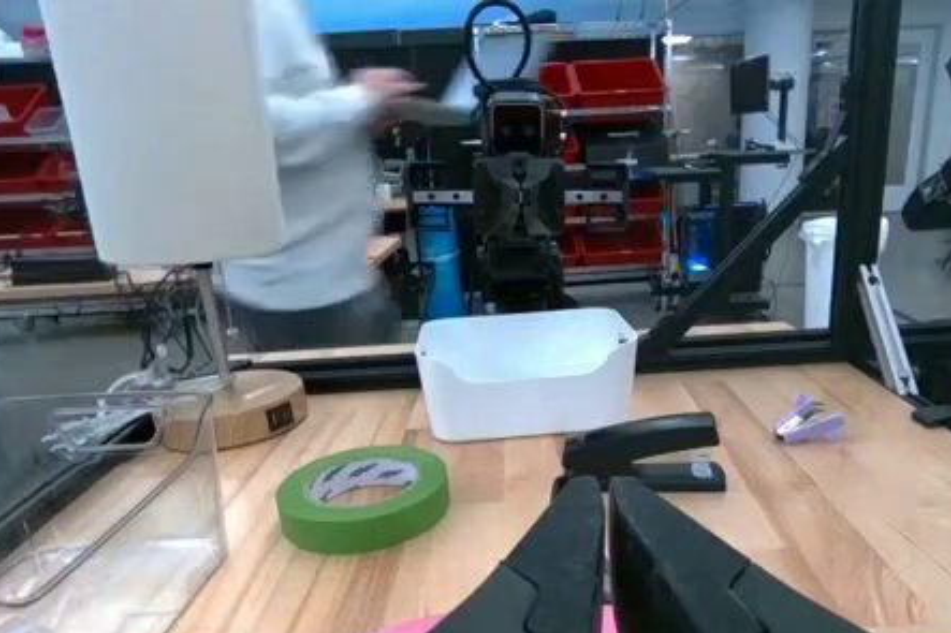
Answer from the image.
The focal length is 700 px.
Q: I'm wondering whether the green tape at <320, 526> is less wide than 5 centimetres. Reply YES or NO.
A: NO
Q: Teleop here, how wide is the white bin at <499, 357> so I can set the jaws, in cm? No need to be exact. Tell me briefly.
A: Approximately 18 centimetres.
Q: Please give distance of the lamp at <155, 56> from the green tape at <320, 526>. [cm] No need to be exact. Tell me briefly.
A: My estimate is 38 centimetres.
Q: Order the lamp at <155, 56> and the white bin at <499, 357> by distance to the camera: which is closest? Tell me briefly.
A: the lamp
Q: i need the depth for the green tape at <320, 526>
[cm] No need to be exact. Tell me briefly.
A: I'd estimate 45 centimetres.
